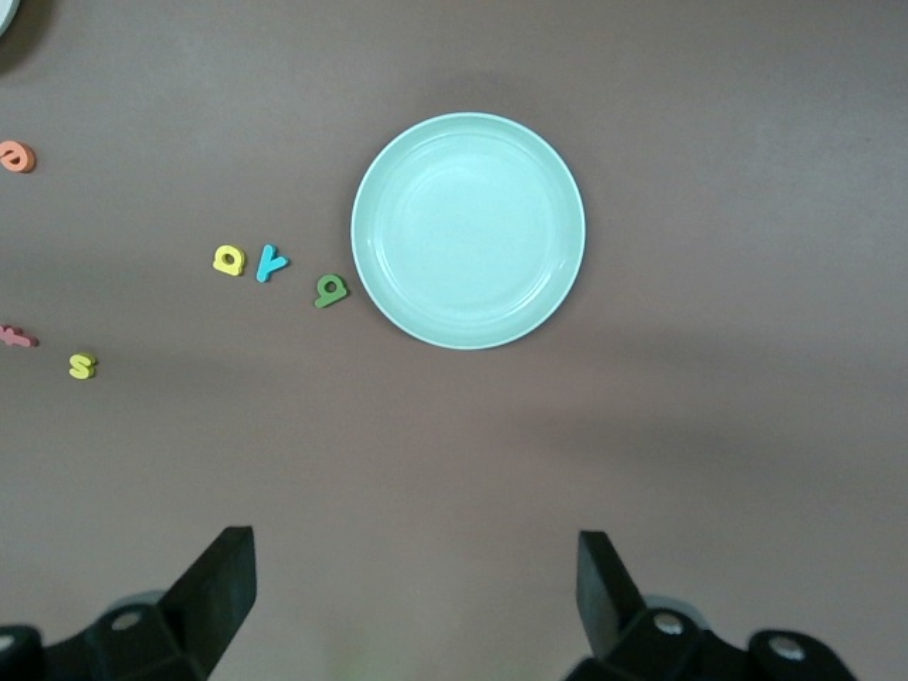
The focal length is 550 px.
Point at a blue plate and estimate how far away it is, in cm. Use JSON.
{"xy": [468, 209], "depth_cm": 47.9}
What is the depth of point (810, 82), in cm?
44.7
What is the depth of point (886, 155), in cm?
45.9
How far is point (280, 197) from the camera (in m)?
0.487
